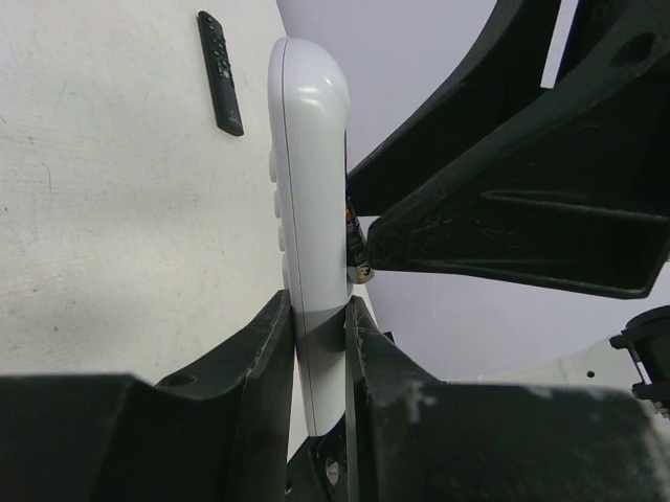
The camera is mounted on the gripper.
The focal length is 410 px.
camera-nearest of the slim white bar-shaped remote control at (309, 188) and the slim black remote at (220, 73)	The slim white bar-shaped remote control.
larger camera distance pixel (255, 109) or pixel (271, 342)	Pixel (255, 109).
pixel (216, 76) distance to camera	473 millimeters.
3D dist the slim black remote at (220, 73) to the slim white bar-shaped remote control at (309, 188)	440 millimeters.
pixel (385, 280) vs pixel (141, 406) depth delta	772 millimeters.
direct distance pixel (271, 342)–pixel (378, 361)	26 millimeters.
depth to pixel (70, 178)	277 millimeters.
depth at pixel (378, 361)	86 millimeters.
